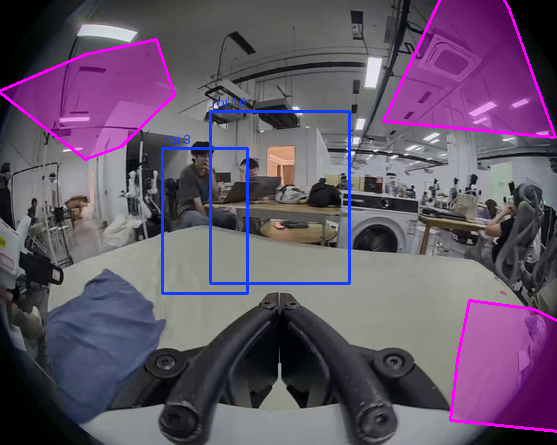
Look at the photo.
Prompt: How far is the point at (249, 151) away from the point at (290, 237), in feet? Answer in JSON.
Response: {"result_ft": 16.8}

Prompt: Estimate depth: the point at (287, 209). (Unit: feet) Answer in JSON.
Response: {"result_ft": 3.5}

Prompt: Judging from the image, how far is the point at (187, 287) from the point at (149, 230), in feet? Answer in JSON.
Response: {"result_ft": 7.9}

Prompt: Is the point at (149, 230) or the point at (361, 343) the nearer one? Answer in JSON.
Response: {"result": "point at (361, 343)"}

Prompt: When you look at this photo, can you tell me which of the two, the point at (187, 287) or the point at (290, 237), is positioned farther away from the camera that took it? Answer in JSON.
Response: {"result": "point at (290, 237)"}

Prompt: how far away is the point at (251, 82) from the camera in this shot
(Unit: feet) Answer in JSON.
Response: {"result_ft": 14.8}

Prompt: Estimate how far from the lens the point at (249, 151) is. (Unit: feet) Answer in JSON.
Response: {"result_ft": 18.4}

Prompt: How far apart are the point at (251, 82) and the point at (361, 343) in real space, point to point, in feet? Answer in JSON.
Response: {"result_ft": 22.9}

